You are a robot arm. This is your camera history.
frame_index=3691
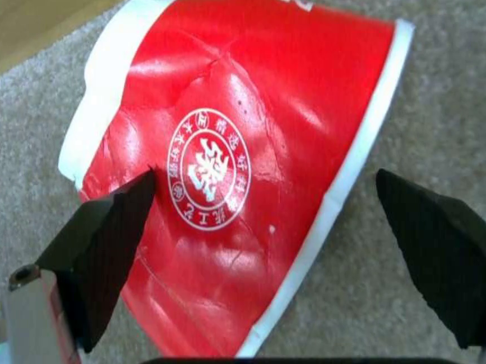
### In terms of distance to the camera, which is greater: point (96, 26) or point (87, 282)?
point (96, 26)

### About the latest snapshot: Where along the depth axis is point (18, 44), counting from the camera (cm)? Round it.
23 cm

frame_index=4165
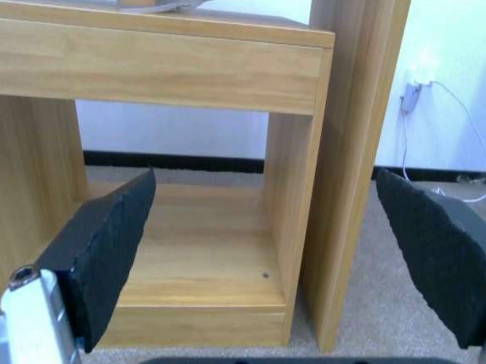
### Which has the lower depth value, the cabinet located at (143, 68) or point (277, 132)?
the cabinet located at (143, 68)

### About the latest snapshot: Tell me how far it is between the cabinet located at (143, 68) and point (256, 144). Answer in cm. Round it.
80 cm

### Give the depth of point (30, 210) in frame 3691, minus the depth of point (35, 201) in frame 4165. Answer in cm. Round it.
-38 cm

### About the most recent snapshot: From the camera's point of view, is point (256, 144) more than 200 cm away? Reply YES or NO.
NO

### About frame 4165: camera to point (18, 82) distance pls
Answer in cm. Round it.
37 cm

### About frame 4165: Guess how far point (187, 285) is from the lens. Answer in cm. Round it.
59 cm

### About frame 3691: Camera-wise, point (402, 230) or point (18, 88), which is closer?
point (402, 230)

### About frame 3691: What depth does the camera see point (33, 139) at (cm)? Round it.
24 cm

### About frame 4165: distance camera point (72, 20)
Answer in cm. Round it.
35 cm

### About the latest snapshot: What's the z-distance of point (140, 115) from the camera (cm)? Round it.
108 cm

